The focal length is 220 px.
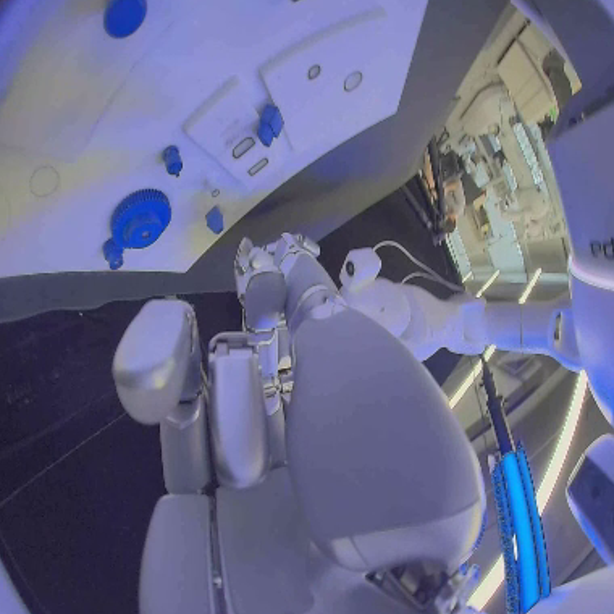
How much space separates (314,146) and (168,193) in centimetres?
17.7

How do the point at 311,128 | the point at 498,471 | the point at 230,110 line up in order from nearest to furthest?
the point at 230,110
the point at 311,128
the point at 498,471

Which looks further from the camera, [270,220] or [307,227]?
[307,227]

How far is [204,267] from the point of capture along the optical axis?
38.3 centimetres

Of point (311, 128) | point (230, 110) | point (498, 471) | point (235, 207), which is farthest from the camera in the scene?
point (498, 471)

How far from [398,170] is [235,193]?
16.91 inches

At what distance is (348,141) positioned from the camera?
28.8cm

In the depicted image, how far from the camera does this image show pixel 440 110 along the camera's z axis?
29.4 cm

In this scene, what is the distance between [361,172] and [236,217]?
257 millimetres

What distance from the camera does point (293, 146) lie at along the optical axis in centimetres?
23.1

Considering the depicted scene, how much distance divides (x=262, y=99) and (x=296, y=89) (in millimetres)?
30

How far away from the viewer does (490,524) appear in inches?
54.18

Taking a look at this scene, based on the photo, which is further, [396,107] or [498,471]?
[498,471]

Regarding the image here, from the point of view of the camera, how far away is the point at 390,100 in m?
0.227

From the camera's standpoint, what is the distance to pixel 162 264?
0.278 meters

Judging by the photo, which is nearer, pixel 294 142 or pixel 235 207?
pixel 294 142

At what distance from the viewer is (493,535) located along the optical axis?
1278 millimetres

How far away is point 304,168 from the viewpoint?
301 mm

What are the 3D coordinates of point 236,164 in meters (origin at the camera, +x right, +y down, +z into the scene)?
(-0.075, -0.120, 0.206)

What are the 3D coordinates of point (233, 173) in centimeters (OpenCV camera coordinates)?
(-8.1, -11.6, 21.6)

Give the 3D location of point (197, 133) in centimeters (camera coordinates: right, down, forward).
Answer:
(-8.9, -11.3, 14.5)

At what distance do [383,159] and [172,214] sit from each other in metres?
0.390

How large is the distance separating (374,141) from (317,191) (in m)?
0.126
